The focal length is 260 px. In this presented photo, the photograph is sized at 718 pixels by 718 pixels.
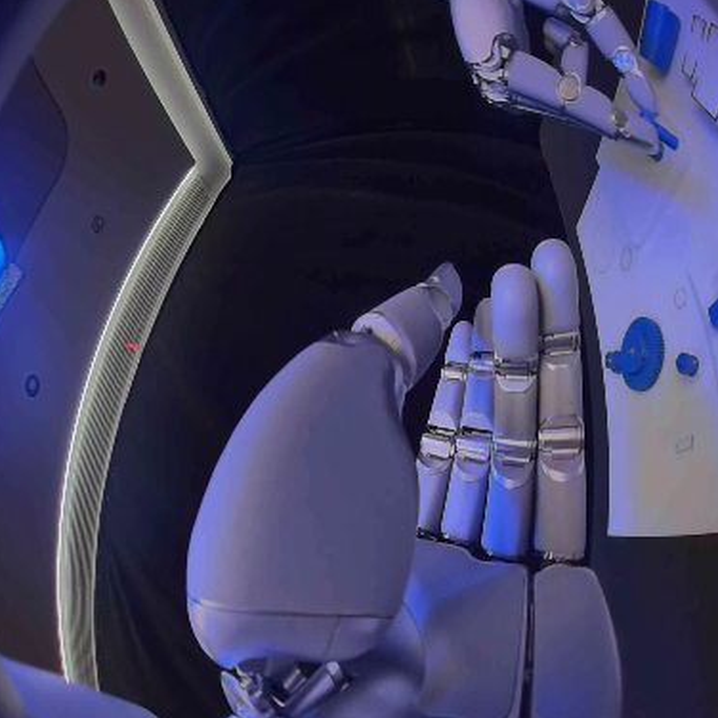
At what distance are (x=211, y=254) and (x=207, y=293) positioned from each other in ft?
0.71

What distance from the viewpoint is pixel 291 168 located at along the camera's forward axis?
1.17 meters

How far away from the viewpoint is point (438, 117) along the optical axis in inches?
33.55

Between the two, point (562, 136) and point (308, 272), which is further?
point (308, 272)

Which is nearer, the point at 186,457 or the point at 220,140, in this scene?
the point at 186,457

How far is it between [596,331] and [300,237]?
36.78 inches

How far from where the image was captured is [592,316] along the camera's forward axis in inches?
10.40

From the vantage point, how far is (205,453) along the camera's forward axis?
787 mm

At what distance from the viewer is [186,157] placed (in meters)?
1.21

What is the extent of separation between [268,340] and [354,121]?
35.41 inches

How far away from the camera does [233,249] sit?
1.09m

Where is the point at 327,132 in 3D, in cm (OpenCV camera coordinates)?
(-17.8, -91.1, 112.8)

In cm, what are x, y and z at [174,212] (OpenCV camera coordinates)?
(-107.6, -68.7, 122.4)

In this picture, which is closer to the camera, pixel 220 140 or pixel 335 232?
pixel 335 232

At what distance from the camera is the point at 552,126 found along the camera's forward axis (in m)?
0.41

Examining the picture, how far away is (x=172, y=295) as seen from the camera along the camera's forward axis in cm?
120.0

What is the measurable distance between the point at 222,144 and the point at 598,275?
2.00 meters

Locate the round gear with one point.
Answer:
(644,350)
